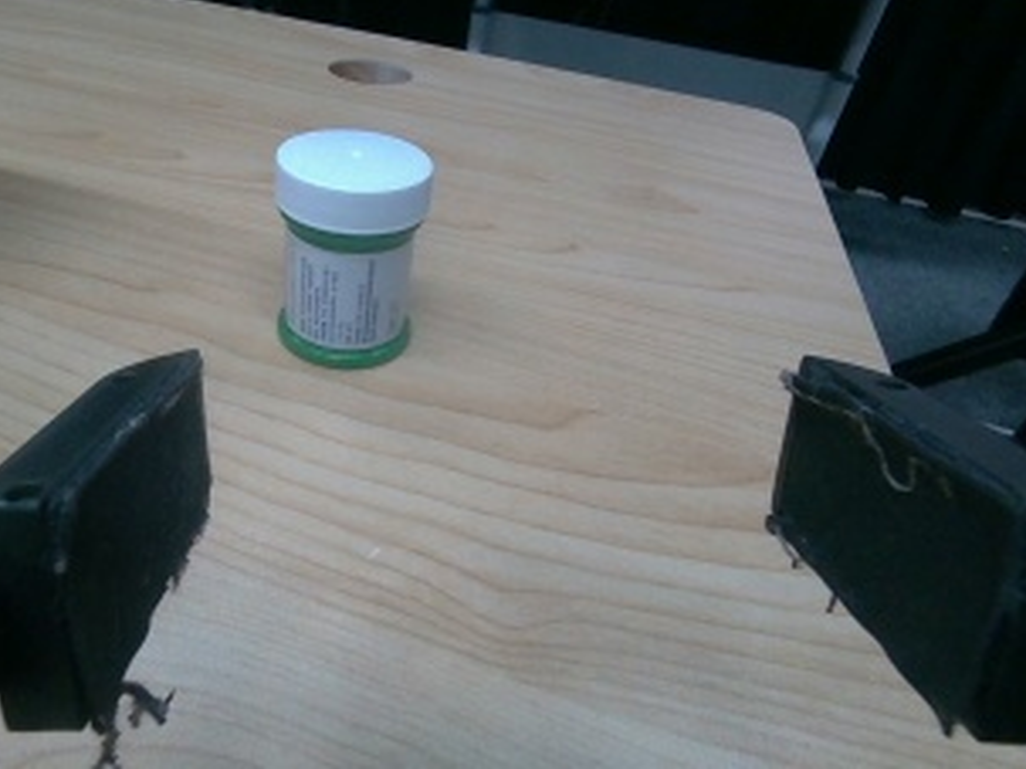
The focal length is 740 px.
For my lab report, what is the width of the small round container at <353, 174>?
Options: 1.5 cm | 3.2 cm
3.2 cm
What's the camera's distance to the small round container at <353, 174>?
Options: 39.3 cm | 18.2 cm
18.2 cm
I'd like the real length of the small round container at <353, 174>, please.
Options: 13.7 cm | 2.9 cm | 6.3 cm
6.3 cm
